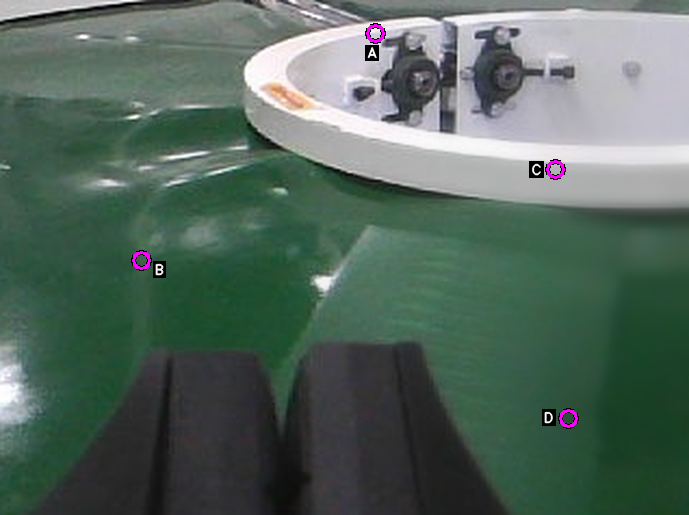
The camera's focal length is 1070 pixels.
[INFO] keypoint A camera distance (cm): 112
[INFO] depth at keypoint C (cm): 70
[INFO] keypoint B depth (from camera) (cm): 63
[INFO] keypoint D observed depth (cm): 48
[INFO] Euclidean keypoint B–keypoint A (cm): 57
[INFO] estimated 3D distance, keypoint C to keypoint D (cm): 26
